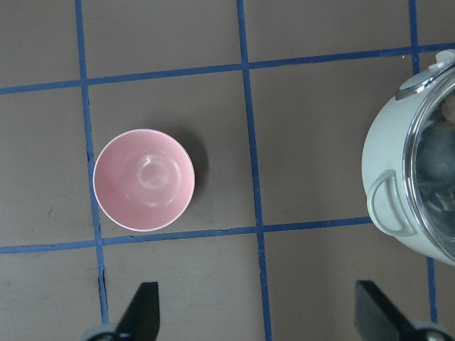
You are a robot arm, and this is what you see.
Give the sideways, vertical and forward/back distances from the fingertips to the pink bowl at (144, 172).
13.6 centimetres left, 2.2 centimetres up and 32.4 centimetres forward from the fingertips.
